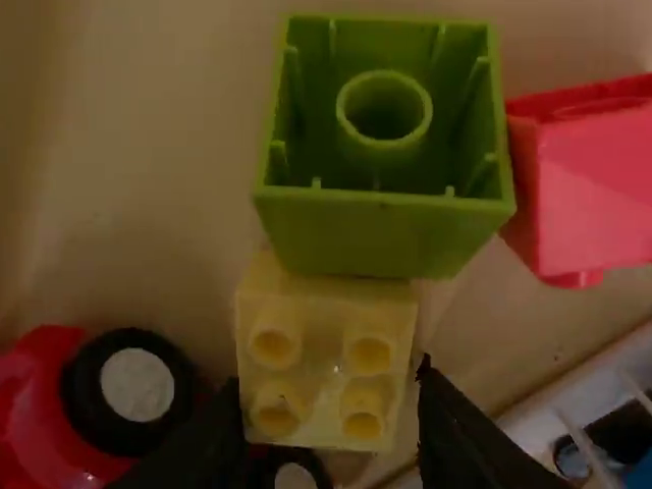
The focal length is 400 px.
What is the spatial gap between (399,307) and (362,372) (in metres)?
0.013

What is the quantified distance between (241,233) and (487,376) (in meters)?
0.070

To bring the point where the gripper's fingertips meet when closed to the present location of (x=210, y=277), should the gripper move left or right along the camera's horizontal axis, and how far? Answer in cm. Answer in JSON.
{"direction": "left", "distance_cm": 3.0}

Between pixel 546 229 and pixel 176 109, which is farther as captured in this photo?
pixel 176 109

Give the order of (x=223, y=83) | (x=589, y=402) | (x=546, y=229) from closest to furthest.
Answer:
1. (x=546, y=229)
2. (x=223, y=83)
3. (x=589, y=402)

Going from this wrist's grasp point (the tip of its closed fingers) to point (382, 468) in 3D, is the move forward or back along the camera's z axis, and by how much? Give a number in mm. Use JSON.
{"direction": "forward", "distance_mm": 19}

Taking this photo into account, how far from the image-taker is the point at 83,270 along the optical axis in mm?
95

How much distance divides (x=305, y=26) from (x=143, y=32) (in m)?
0.035

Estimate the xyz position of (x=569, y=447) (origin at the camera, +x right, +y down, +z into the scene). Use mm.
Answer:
(60, 51, 100)

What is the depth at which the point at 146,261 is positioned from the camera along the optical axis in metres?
0.092

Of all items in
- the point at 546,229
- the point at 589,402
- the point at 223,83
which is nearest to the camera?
the point at 546,229

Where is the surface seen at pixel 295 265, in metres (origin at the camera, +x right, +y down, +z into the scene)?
(-0.007, 0.003, 0.069)

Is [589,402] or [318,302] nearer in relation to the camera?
[318,302]

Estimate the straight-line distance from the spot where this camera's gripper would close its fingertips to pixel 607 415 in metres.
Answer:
0.067

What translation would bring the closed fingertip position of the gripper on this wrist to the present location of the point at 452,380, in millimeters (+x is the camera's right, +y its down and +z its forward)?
(30, -1, 6)

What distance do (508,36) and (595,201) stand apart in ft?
0.123

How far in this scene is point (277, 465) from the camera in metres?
0.090

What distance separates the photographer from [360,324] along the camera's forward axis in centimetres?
7.0

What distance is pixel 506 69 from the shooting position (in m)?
0.072

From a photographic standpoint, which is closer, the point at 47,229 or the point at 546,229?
the point at 546,229

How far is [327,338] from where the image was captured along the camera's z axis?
0.072 meters

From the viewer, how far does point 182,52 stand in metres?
0.074

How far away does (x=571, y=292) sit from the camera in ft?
0.293

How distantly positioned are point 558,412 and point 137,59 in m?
0.122

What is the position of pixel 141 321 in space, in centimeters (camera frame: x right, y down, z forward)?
(-4.9, 1.8, 9.9)

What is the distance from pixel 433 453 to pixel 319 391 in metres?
0.029

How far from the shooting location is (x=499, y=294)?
0.091 metres
